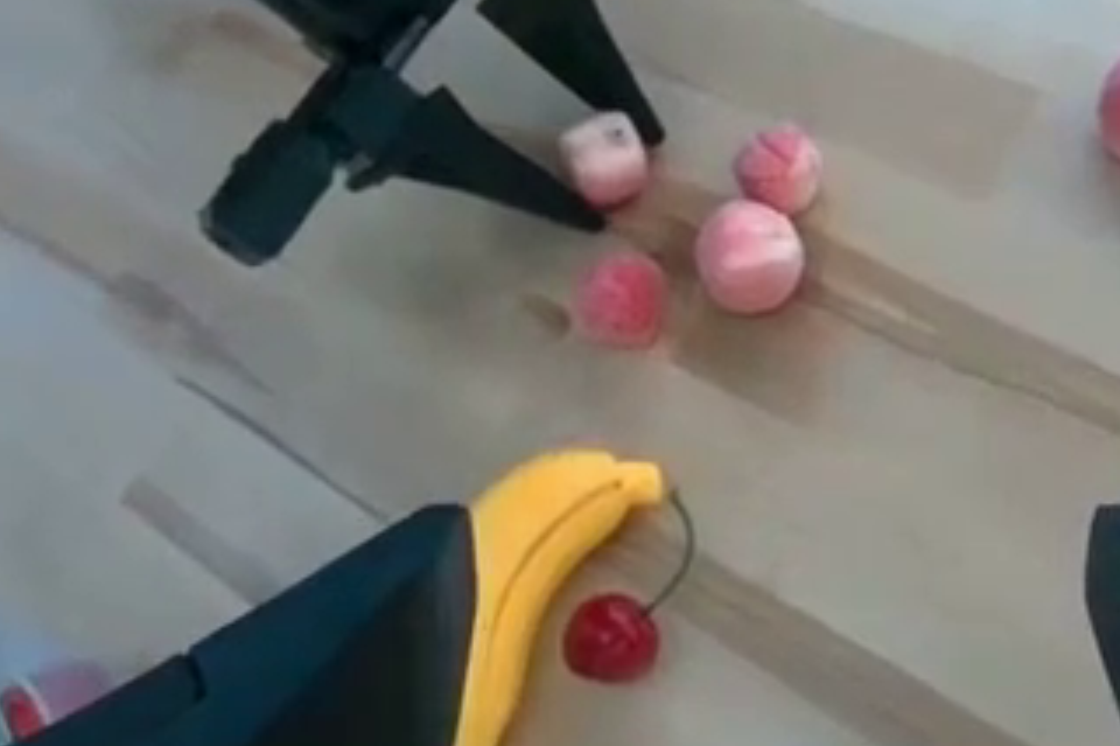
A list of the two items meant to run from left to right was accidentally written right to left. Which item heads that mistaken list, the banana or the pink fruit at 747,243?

The pink fruit.

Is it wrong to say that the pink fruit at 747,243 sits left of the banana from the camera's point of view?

Yes.

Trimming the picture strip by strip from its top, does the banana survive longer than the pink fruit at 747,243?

Yes.

